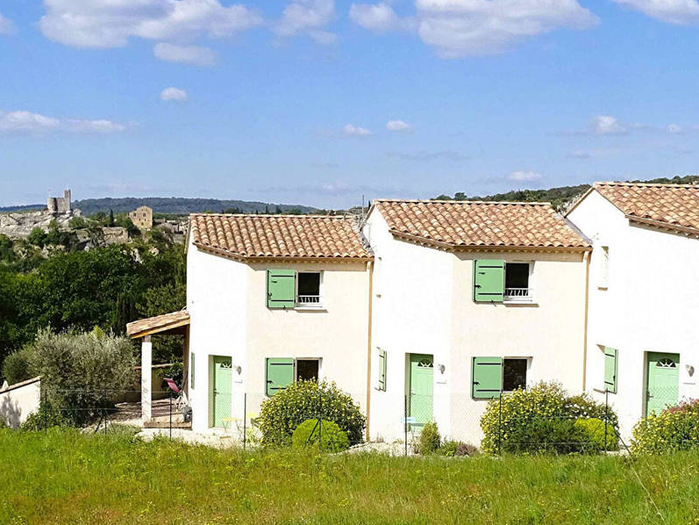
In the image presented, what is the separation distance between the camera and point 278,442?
19.6m

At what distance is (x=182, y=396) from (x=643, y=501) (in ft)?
55.6

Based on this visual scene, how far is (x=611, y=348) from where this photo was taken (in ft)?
63.8

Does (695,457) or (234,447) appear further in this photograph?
(234,447)

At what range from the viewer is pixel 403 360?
20.5m

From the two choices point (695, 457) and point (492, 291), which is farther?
point (492, 291)

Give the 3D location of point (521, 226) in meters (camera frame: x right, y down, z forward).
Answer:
(4.25, -0.88, 20.83)

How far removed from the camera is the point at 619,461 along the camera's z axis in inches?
605

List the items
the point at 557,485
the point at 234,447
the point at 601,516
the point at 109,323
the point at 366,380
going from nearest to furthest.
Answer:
the point at 601,516, the point at 557,485, the point at 234,447, the point at 366,380, the point at 109,323

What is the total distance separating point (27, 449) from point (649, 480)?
12.6 metres

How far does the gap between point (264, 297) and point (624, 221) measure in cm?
889

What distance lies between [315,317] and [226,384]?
2964mm

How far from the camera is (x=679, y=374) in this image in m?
18.2

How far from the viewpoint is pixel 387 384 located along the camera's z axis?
21.0 m

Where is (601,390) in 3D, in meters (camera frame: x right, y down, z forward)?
(5.93, 3.01, 19.84)

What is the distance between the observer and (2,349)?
4000 cm

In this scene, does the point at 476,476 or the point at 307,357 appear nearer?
the point at 476,476

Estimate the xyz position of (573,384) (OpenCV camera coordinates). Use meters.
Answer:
(5.40, 2.96, 20.36)

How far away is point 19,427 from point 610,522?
17.3 m

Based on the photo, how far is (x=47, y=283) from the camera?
139 feet

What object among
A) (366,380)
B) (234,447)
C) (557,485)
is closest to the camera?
(557,485)

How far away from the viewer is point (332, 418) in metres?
20.0

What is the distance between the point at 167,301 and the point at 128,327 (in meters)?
13.3
